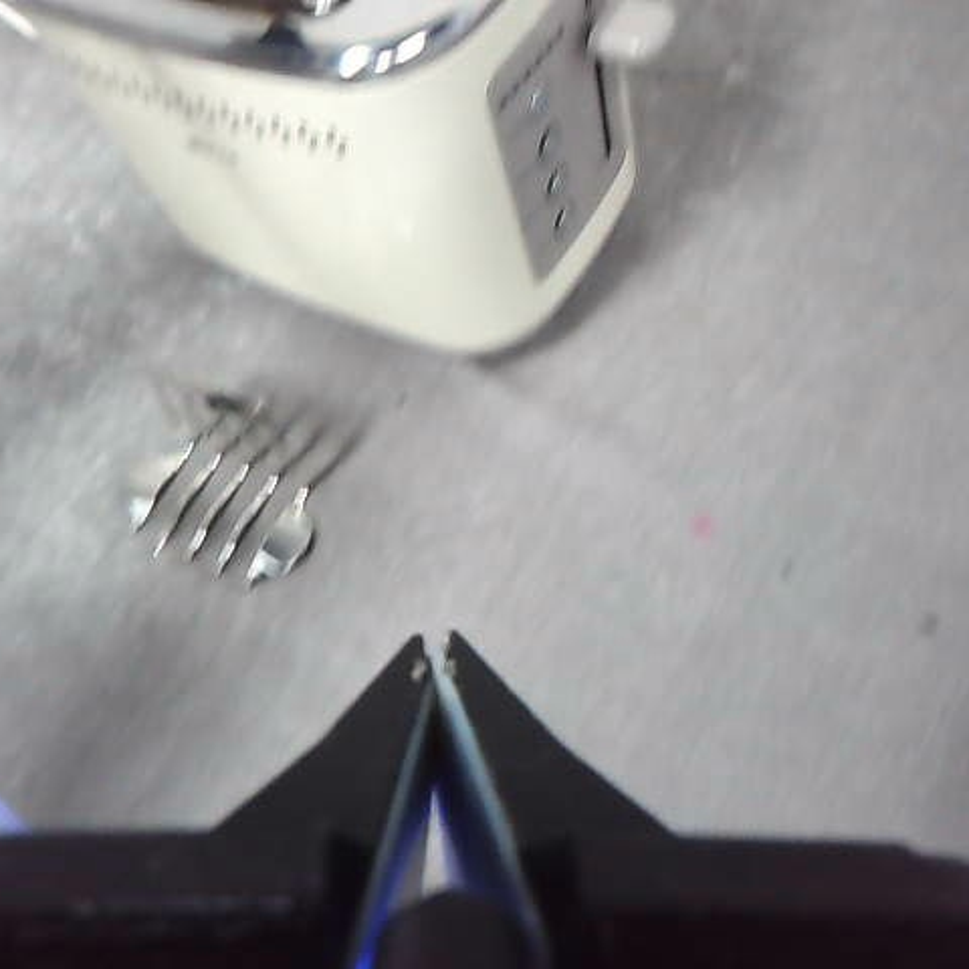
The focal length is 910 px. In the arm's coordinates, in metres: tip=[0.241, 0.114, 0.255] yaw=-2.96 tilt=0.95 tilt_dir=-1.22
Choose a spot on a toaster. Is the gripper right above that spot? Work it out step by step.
Toaster: at (382, 182)
Where the gripper would land: (581, 920)
Gap right in the image ≈ -0.046 m
Gap up in the image ≈ 0.232 m
Image right, in the arm's axes = (cos(yaw), sin(yaw)) = (cos(-2.96), sin(-2.96)) = (-0.984, -0.181)
Image up, in the arm's axes = (-sin(yaw), cos(yaw)) = (0.181, -0.984)
Move = gap right × image right + gap up × image up = -0.046 × (-0.984, -0.181) + 0.232 × (0.181, -0.984) = (0.087, -0.220) m
Target = tip + move = (0.241, 0.114) + (0.087, -0.220) = (0.328, -0.106) m
Distance to move = √(0.087² + (-0.220)²) = 0.237 m
Lined up (within 0.02 m)? 0.237 ≥ 0.02, so no
